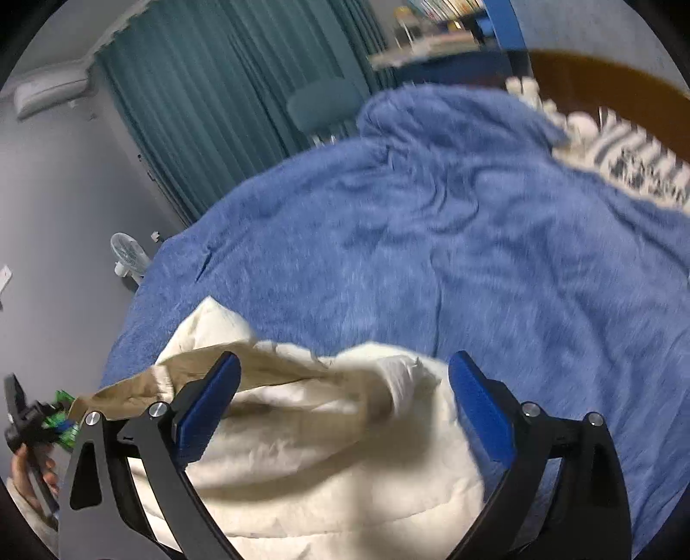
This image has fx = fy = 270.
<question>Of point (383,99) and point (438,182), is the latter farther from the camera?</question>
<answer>nope</answer>
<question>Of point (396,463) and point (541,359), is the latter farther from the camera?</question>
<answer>yep</answer>
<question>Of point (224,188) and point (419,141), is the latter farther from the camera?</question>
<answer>nope</answer>
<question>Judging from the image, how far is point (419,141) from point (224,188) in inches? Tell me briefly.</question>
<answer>Measured in 3D, the distance from point (419,141) to point (224,188) is 81.1 inches.</answer>
